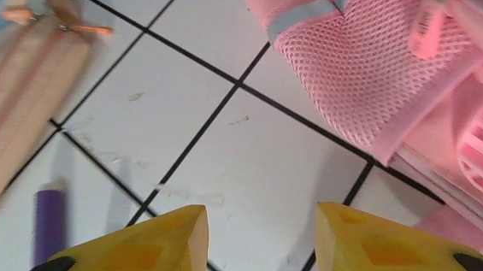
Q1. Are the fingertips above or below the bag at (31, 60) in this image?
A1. Below.

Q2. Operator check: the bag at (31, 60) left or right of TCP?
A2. Left.

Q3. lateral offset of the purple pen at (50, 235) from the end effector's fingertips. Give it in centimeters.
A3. 12.8 cm left.

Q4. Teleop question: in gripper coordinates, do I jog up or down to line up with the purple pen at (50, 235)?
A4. Down.

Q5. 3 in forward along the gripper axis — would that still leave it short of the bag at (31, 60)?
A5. Yes.

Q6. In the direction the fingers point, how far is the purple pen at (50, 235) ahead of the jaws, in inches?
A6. 3.1 in.

